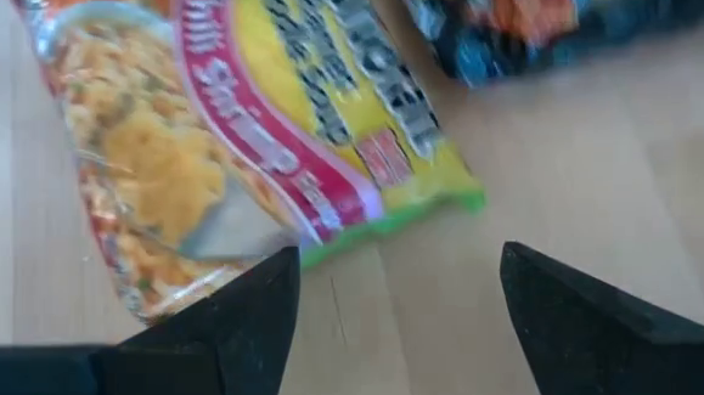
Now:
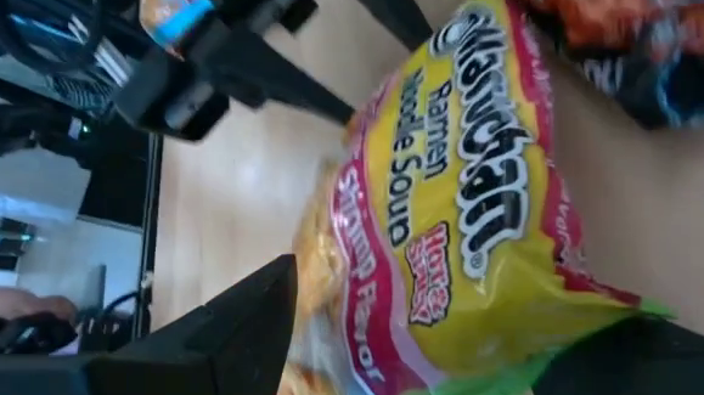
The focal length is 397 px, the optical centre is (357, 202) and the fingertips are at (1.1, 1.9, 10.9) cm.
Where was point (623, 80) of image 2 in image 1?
[442, 30]
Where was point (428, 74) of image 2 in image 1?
out of view
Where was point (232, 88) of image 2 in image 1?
out of view
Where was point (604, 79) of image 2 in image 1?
[429, 24]
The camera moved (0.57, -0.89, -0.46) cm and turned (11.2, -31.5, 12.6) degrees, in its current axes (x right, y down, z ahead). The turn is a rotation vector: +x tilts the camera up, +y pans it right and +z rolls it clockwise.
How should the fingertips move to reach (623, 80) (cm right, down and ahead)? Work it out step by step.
In image 1: (442, 30)
Lens distortion: small
Without the rotation = (442, 30) rotated by (-11.2, 31.5, -12.6) degrees = (665, 37)
Parallax in y = 37 - 80 = -43 px
Pixels from centre = 37 - 202 = -165 px
Depth = (focal length · move down - pixels from centre · move ahead) / parallax = (397 · (-0.89) - (-165) · (-0.46)) / (-43) = (-353.33 - 75.9) / (-43) = -429.23 / (-43) = 10.0 cm
Right of the camera = (x - centre x) · depth / focal length = (623 - 357) · 10.0 / 397 = 6.7 cm
Down from the camera = (y - centre y) · depth / focal length = (80 - 202) · 10.0 / 397 = -3.1 cm
Offset = (right, down, depth) - fingertips = (6.7, -3.1, 10.0) - (1.1, 1.9, 10.9) = (5.6, -5.0, -0.9) cm
Between the fingers? no
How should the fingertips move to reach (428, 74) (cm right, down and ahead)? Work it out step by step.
In image 1: out of view, so can't triangulate
Depth by eye ≈ 11.4 cm
Right of the camera = (x - centre x) · depth / focal length = (428 - 357) · 11.4 / 397 = 2.0 cm
Down from the camera = (y - centre y) · depth / focal length = (74 - 202) · 11.4 / 397 = -3.7 cm
Offset = (right, down, depth) - fingertips = (2.0, -3.7, 11.4) - (1.1, 1.9, 10.9) = (0.9, -5.6, 0.5) cm
Between the fingers? no
